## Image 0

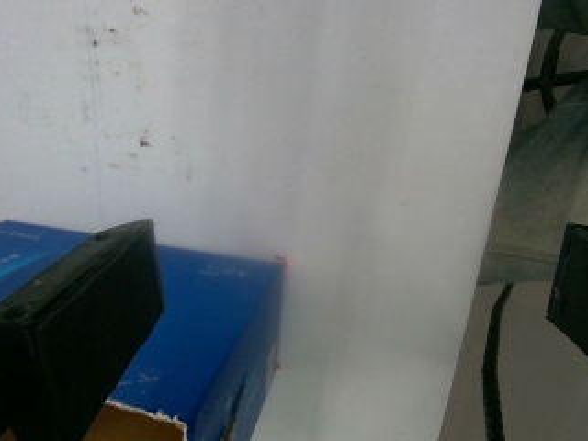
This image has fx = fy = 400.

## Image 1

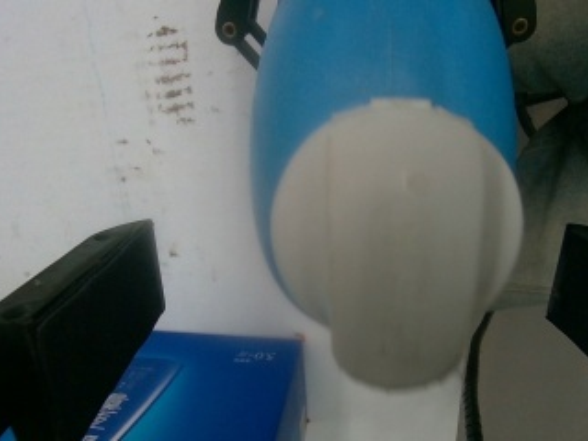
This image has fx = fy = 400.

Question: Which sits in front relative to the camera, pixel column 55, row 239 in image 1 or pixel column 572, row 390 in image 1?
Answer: pixel column 55, row 239 in image 1

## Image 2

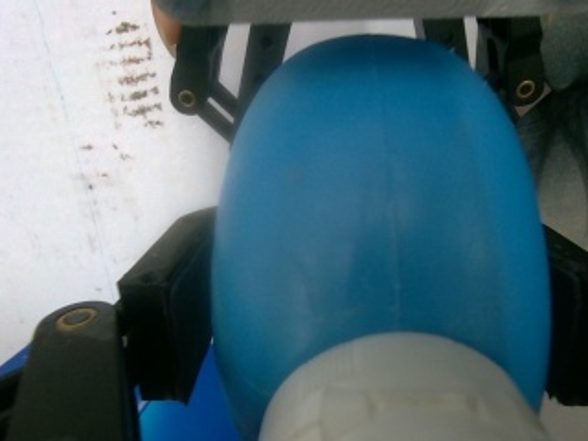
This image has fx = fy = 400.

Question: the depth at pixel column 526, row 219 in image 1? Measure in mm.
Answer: approximately 443 mm

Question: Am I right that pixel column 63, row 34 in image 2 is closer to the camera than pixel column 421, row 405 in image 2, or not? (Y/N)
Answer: N

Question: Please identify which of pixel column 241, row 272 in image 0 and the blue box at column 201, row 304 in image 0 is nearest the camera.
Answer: the blue box at column 201, row 304 in image 0

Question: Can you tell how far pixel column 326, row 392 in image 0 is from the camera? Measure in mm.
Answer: approximately 333 mm

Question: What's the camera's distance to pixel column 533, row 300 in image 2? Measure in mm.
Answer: approximately 61 mm

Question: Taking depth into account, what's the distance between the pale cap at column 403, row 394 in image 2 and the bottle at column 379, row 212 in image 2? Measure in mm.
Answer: approximately 25 mm

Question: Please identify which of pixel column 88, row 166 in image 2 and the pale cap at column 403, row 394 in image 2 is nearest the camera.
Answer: the pale cap at column 403, row 394 in image 2

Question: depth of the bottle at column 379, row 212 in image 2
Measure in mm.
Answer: approximately 59 mm

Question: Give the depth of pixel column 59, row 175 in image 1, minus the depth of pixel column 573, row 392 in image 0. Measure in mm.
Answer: -601 mm

